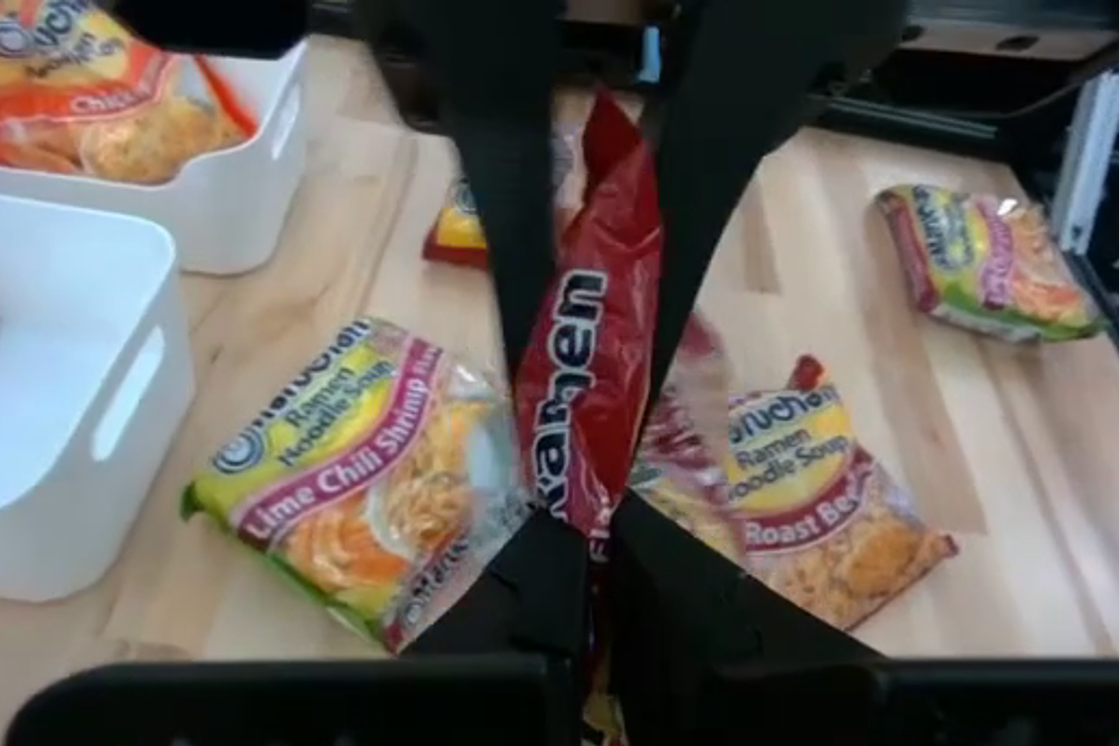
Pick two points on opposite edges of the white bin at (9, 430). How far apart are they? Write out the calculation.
Physical size ~ 15.7 cm
Endpoints: (9, 196), (9, 597)
Size in the image = 597 - 196 = 401 px
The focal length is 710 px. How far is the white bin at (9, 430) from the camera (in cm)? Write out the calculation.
Depth = focal length * physical size / size in the image = 710 * 15.7 / 401 = 27.8 cm
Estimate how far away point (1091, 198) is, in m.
0.525
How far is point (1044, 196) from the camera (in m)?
0.558
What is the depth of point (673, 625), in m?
0.067
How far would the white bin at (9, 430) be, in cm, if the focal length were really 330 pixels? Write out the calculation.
Depth = focal length * physical size / size in the image = 330 * 15.7 / 401 = 12.9 cm
